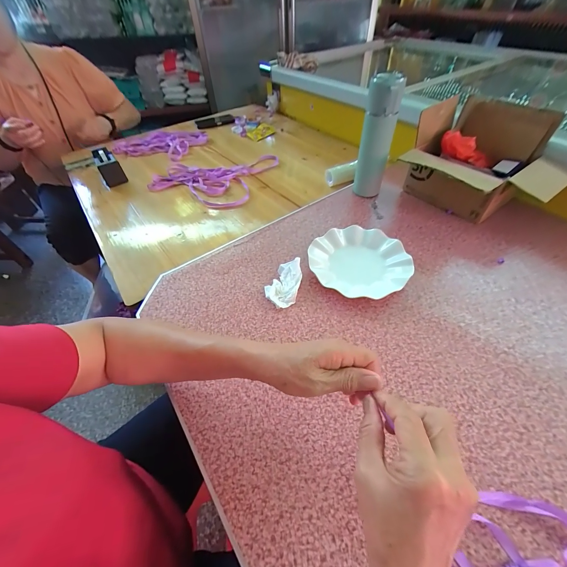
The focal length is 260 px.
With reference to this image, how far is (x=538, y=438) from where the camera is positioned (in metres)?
0.314

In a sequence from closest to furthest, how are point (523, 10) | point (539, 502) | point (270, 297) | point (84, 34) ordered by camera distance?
1. point (539, 502)
2. point (270, 297)
3. point (523, 10)
4. point (84, 34)

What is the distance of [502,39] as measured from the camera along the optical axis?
1323 millimetres

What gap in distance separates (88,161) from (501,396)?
4.134ft

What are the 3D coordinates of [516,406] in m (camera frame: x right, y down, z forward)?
(0.302, 0.159, 0.338)

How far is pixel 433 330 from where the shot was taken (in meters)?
0.414

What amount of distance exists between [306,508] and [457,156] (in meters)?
0.683

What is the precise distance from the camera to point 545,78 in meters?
1.258

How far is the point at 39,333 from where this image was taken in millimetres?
264

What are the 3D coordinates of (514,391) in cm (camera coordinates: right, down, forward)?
(31.0, 14.5, 34.9)

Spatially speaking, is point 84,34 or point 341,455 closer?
point 341,455

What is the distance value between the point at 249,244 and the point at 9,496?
1.539 feet

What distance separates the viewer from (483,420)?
0.330 metres

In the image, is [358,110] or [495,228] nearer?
[495,228]

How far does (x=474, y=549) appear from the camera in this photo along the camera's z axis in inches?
10.16

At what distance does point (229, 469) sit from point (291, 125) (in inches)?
44.87

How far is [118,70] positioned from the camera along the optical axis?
6.232 ft

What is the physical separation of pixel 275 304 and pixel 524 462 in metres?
0.372

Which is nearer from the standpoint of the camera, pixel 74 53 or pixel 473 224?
pixel 473 224

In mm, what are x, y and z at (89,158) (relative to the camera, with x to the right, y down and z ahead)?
(-674, -433, 904)

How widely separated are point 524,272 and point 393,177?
1.835ft

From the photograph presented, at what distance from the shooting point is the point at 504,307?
43.2cm

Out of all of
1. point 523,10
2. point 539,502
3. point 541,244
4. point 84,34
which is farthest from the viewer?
point 84,34
